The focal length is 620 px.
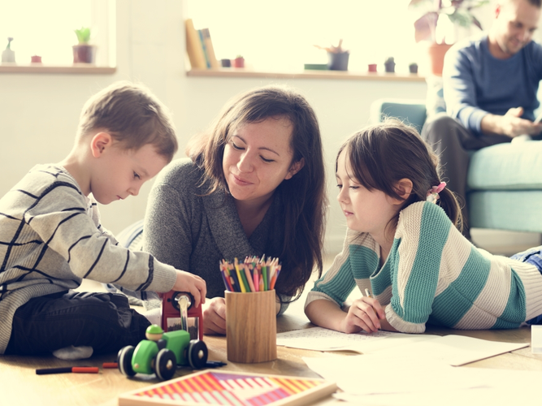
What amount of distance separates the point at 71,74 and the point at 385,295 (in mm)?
2167

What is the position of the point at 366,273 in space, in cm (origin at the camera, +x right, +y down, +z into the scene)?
(21, 16, 137)

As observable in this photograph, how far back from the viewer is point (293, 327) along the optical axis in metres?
1.33

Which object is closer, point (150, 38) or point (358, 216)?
point (358, 216)

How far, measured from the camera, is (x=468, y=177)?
2.46m

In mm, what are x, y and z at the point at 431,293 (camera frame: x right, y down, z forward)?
(305, 172, 1167)

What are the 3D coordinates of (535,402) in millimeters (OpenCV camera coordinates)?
(340, 256, 790)

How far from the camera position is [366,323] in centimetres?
117

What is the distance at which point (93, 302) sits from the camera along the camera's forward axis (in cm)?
107

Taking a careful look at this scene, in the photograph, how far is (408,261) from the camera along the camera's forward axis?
1.16 meters

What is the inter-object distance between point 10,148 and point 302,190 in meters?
1.95

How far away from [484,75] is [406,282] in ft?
5.90

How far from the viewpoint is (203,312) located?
123 cm

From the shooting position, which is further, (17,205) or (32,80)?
(32,80)

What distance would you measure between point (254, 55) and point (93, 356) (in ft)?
8.78

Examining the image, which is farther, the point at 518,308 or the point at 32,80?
the point at 32,80

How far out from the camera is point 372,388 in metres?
0.84

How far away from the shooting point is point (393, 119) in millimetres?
1358

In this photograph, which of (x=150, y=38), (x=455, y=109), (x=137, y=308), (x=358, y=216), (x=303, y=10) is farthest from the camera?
(x=303, y=10)

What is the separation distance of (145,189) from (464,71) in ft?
5.11

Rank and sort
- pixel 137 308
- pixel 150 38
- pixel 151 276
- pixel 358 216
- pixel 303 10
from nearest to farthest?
1. pixel 151 276
2. pixel 358 216
3. pixel 137 308
4. pixel 150 38
5. pixel 303 10

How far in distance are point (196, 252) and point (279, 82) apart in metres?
1.99

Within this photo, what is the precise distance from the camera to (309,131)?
1372 millimetres
